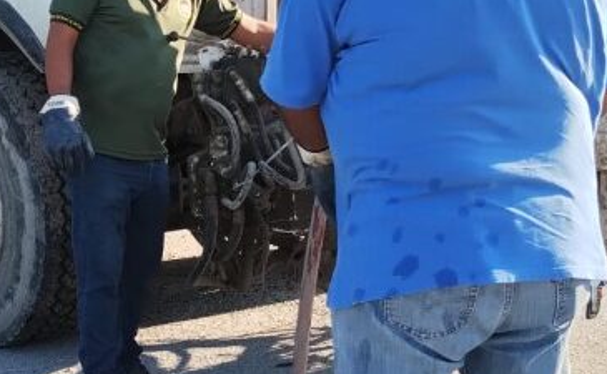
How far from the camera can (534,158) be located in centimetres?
265

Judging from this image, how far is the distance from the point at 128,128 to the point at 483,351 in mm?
1960

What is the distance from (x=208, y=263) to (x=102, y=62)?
92cm

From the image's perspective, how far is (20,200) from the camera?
515 centimetres

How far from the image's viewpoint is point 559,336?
2.81 m

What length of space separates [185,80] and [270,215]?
0.57 meters

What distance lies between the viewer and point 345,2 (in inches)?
104

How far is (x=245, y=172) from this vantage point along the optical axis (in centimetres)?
482

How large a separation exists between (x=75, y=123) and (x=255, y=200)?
2.93ft

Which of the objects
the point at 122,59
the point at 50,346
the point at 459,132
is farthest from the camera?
the point at 50,346

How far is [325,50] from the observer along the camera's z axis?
106 inches

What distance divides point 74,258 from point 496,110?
2598 millimetres

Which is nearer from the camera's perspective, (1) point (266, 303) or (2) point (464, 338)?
(2) point (464, 338)

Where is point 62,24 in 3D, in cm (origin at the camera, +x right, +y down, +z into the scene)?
(-74, -50, 437)

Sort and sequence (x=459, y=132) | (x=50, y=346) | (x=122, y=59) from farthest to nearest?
(x=50, y=346) > (x=122, y=59) > (x=459, y=132)

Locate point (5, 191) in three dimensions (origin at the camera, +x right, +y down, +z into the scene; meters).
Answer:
(-1.09, 0.02, 5.23)

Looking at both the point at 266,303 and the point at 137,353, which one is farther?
the point at 266,303

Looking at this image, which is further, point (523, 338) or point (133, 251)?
point (133, 251)

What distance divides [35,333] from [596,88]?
302 cm

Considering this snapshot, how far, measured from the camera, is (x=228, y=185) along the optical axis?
4915 mm

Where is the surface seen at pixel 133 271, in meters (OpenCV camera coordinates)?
(-0.56, 0.28, 4.71)

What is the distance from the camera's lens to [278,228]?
16.8ft

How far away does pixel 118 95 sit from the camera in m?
4.46
